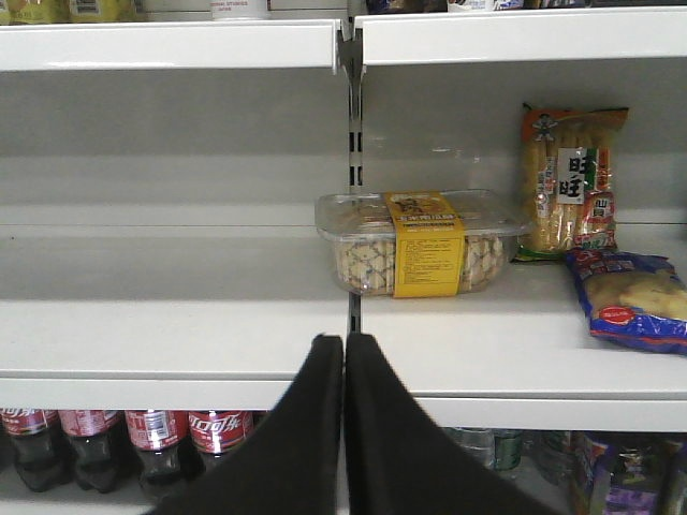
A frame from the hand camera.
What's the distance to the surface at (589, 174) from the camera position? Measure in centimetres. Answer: About 68.3 cm
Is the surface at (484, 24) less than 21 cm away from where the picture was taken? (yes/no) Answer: No
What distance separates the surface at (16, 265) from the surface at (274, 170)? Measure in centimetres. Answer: About 38.8 cm
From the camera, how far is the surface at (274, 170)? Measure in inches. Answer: About 30.5 in
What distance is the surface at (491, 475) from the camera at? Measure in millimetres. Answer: About 68 mm
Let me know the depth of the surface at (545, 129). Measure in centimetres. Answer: About 69.1 cm
